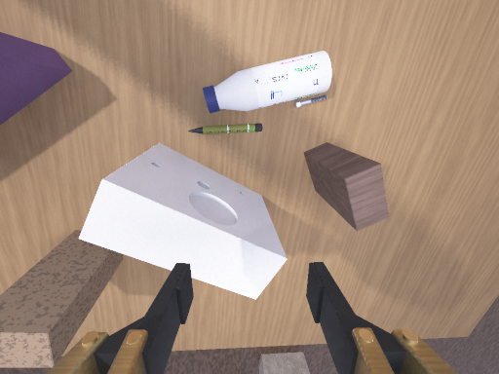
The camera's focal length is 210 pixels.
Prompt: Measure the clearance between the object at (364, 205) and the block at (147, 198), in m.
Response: 0.08

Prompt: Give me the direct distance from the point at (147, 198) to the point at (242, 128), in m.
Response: 0.16

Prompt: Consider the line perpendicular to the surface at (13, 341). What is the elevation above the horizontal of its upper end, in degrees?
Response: 90

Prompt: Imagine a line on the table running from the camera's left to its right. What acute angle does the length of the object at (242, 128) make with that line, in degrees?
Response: 2

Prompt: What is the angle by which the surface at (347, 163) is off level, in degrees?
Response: 90

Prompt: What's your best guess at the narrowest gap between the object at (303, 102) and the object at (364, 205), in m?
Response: 0.06

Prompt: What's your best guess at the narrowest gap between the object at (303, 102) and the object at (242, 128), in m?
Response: 0.05

